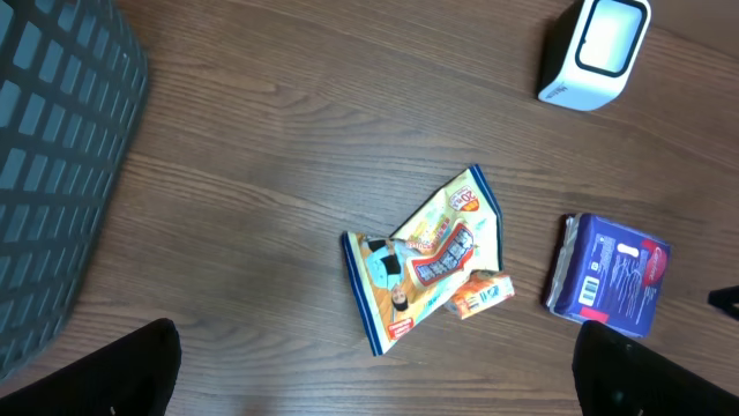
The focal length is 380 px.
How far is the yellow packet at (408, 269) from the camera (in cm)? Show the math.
True span ≈ 19.8 cm
Endpoints: (356, 297), (502, 220)
Span in pixels = √((502 - 356)² + (297 - 220)²) = 165 px
Distance = focal length · true span / span in pixels = 380 · 19.8 / 165 = 45.6 cm
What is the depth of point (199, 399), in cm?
42.0
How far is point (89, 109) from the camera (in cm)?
31.2
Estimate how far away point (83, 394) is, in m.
0.066
